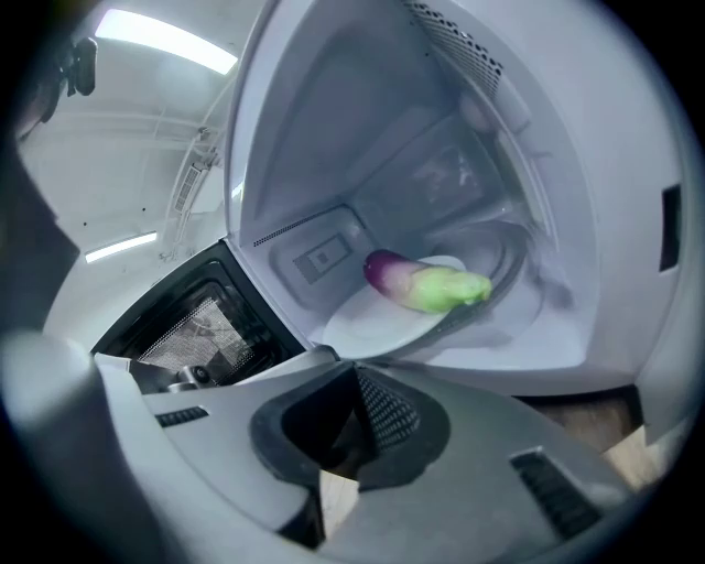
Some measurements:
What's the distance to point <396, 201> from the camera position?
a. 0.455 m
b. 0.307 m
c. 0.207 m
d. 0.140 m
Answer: b.
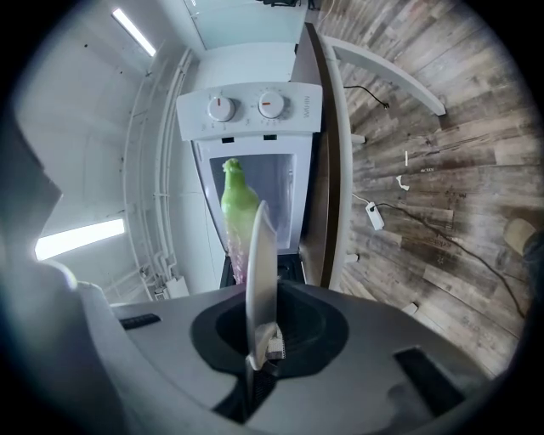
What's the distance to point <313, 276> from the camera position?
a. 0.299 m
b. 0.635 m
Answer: a.
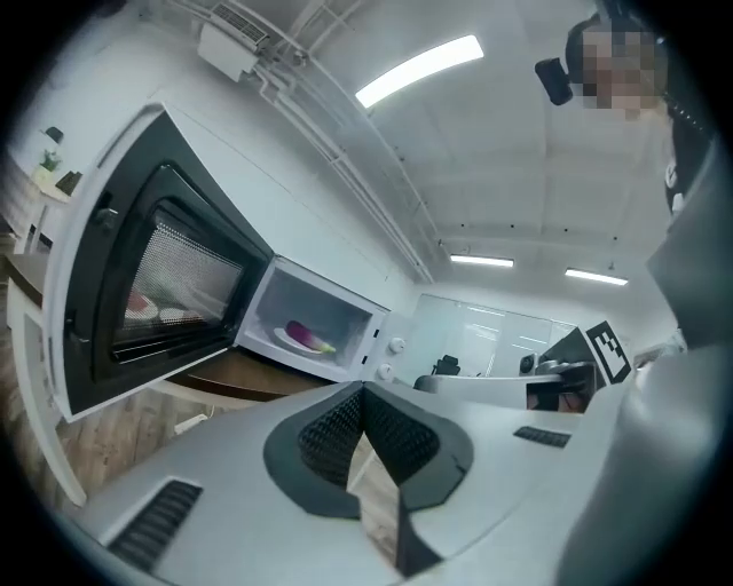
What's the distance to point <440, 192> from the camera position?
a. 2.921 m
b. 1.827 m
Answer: a.
